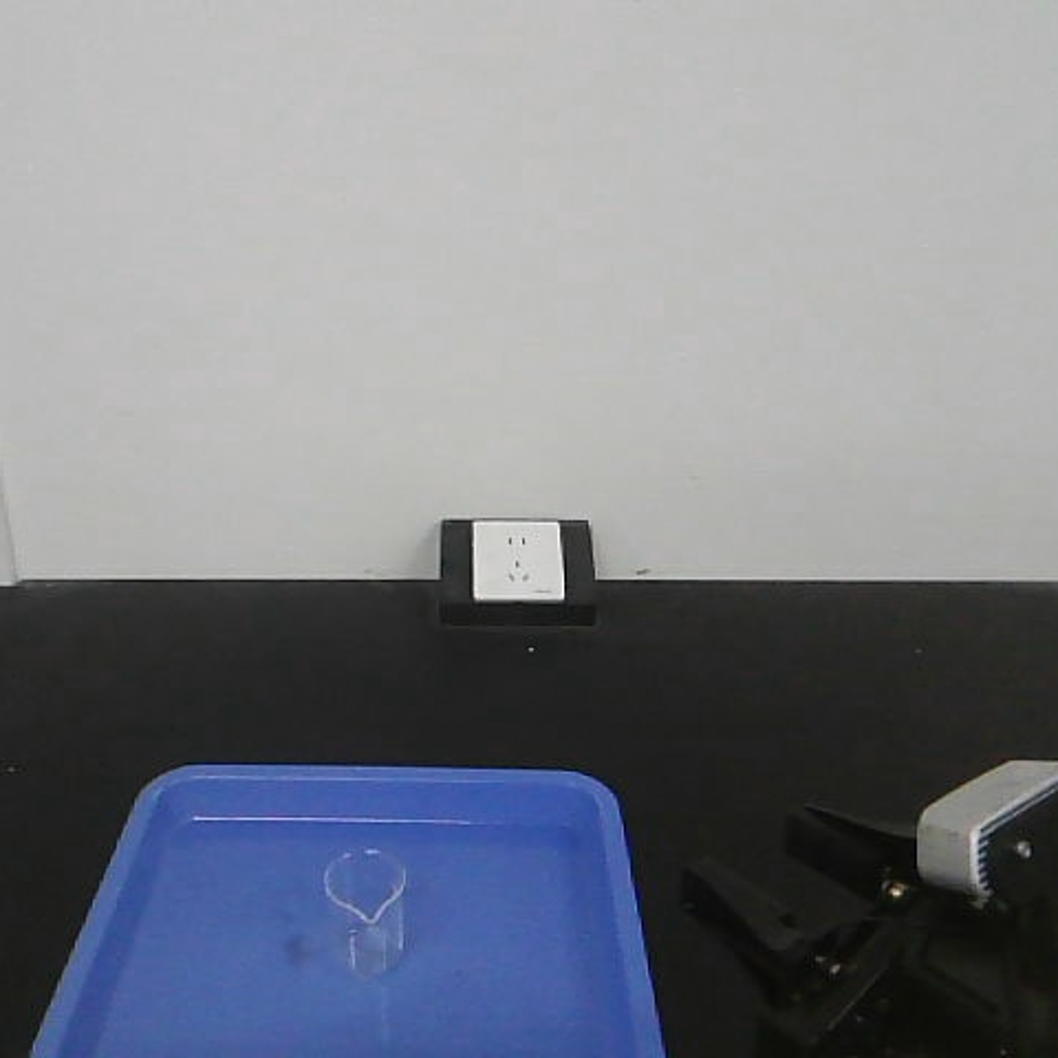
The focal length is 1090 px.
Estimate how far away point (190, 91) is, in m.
0.903
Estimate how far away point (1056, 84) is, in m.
0.892
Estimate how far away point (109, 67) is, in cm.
89.9
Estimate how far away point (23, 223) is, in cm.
95.5
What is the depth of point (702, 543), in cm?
107.2
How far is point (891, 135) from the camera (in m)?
0.921
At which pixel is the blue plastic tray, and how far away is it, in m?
(223, 882), 0.725 m
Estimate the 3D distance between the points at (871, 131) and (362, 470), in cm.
53.5
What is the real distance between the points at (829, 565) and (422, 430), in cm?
43.5
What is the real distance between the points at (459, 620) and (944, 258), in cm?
53.8
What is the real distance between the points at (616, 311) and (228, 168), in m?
0.362
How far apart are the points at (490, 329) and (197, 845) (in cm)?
51.2
